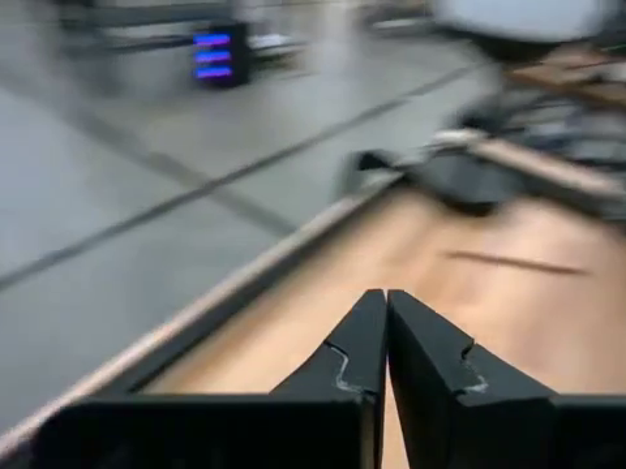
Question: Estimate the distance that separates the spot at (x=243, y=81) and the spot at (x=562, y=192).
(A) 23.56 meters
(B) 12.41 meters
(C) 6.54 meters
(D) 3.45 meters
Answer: D

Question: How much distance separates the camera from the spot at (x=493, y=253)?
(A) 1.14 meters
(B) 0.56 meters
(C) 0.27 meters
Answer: B

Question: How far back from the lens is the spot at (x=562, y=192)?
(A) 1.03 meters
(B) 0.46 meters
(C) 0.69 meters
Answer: C

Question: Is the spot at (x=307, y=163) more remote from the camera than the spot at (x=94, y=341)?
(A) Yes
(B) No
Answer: A

